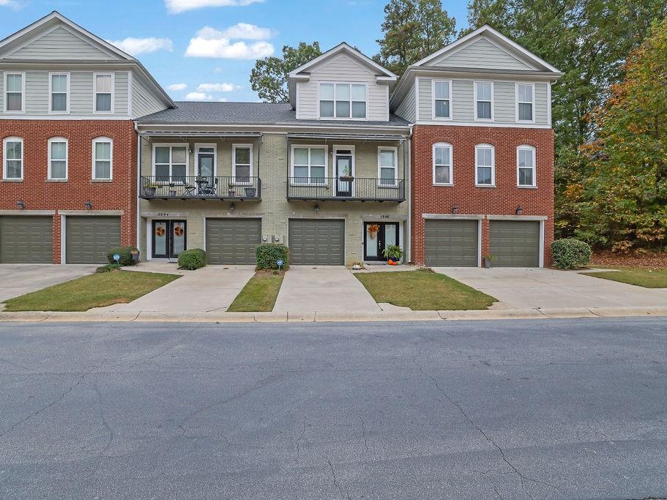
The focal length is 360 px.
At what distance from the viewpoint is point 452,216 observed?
683 inches

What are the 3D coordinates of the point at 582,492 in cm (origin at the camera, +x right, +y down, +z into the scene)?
(172, 168, 257)

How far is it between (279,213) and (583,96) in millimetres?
23115

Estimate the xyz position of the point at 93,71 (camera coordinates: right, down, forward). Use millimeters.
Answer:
(-11162, -8293, 16115)

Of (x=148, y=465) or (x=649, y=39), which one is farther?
(x=649, y=39)

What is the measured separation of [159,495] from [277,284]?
30.6 ft

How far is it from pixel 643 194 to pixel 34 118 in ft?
95.6

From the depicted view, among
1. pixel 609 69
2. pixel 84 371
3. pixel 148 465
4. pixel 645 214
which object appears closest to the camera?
pixel 148 465

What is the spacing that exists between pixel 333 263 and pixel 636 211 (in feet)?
50.6

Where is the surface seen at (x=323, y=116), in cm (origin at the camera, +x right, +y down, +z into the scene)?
(-51, -682, 1822)

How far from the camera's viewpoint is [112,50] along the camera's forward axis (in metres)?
16.1

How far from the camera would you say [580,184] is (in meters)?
21.3

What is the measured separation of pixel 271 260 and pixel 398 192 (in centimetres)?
748

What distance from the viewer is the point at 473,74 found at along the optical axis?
1735cm

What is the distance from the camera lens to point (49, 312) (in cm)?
778

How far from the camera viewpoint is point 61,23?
16.2m

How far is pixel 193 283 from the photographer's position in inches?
467

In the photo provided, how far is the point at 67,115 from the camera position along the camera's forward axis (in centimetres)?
1607

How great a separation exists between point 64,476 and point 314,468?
6.09ft

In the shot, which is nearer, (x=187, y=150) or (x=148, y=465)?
(x=148, y=465)

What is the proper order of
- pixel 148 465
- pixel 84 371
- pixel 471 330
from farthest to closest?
1. pixel 471 330
2. pixel 84 371
3. pixel 148 465

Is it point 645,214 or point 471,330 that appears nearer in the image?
point 471,330

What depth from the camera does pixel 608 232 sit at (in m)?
20.2
